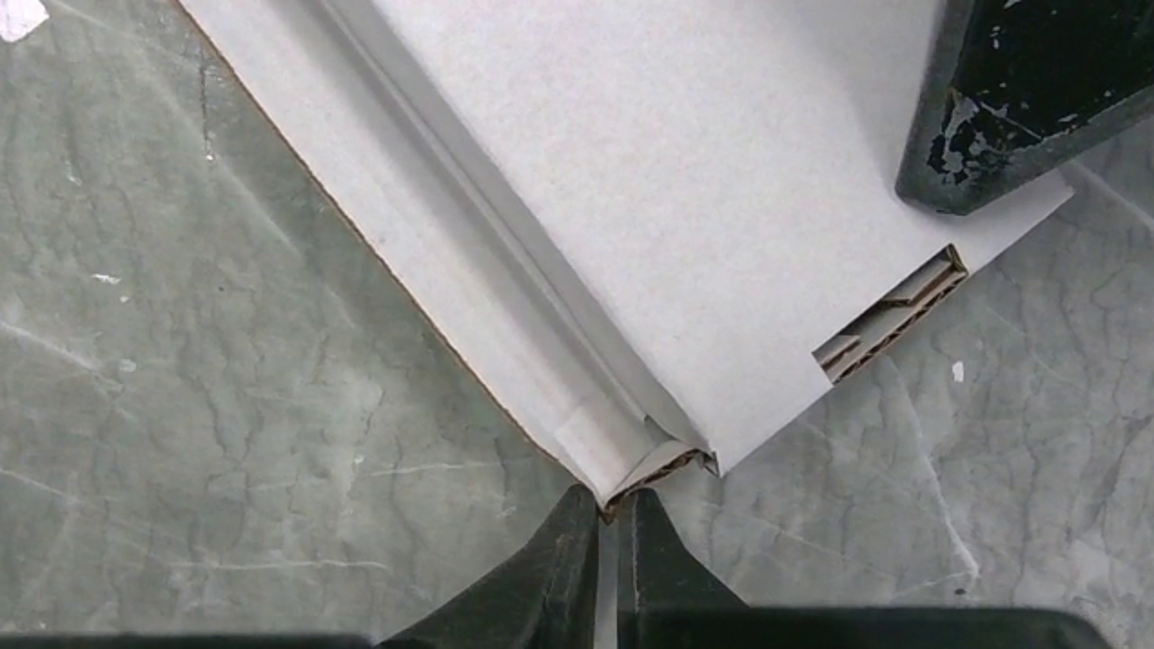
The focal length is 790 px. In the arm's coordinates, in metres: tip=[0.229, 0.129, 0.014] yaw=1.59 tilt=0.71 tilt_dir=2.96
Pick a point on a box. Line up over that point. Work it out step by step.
Box: at (599, 149)
Going straight down, the gripper lands at: (607, 495)
Gap right in the image ≈ -0.004 m
Gap up in the image ≈ 0.064 m
Image right, in the arm's axes = (cos(yaw), sin(yaw)) = (cos(1.59), sin(1.59)) = (-0.019, 1.000)
Image up, in the arm's axes = (-sin(yaw), cos(yaw)) = (-1.000, -0.019)
Move = gap right × image right + gap up × image up = -0.004 × (-0.019, 1.000) + 0.064 × (-1.000, -0.019) = (-0.064, -0.005) m
Goal = tip + move = (0.229, 0.129) + (-0.064, -0.005) = (0.165, 0.124) m
Length of the move = √((-0.064)² + (-0.005)²) = 0.064 m
Lined up before the move (within 0.02 m)? 0.064 ≥ 0.02, so no
